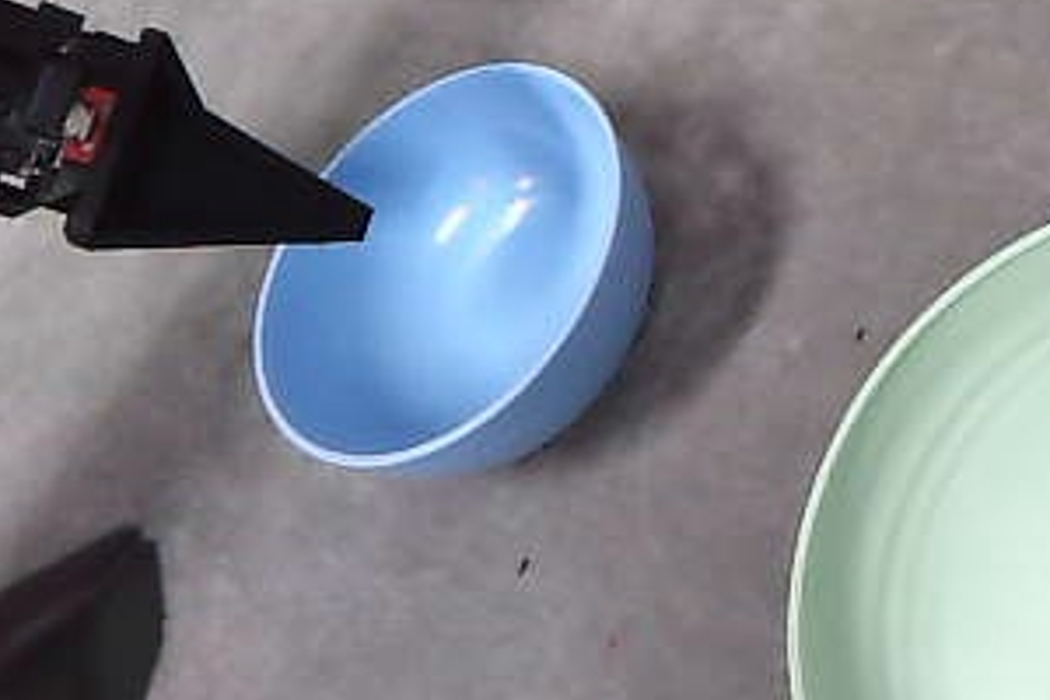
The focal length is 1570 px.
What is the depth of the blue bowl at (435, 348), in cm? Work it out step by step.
Real size ~ 13.1 cm
Opposite edges: (353, 464), (580, 90)
Size in pixels = sqrt((580 - 353)**2 + (464 - 90)**2) = 437 px
Depth = focal length * real size / size in pixels = 1570 * 13.1 / 437 = 47.1 cm
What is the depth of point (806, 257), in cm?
47.2
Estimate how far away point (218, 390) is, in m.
0.578
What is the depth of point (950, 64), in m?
0.482
